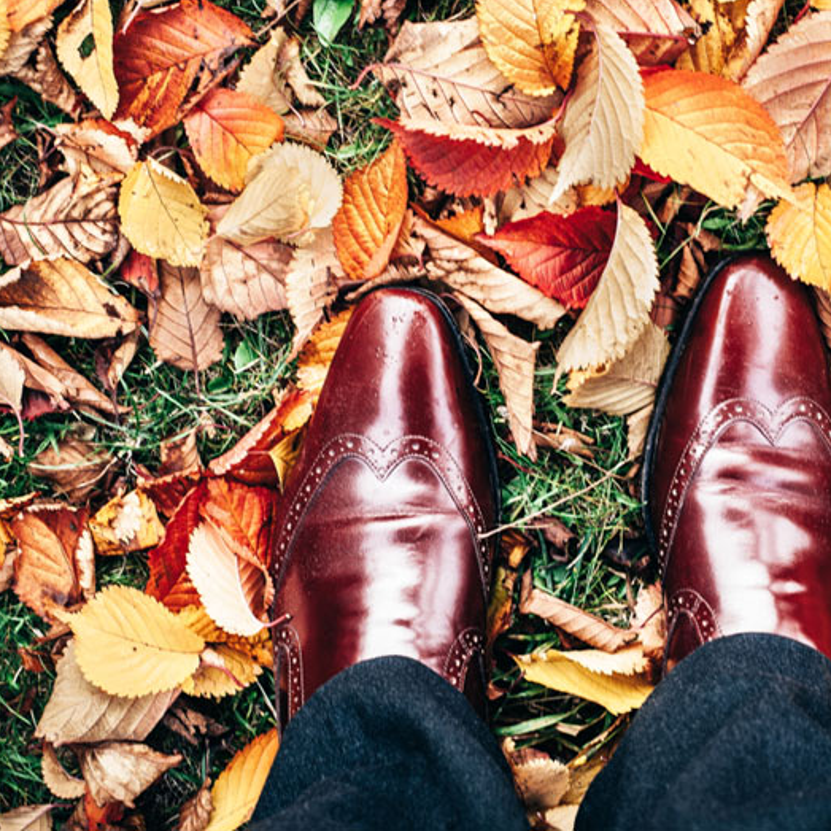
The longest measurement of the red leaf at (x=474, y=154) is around eighty-three millimetres.
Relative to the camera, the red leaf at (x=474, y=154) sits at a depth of four hundred eighty-seven millimetres.
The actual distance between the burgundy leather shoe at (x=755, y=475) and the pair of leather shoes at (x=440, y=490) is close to one hundred fifty-seven millimetres.
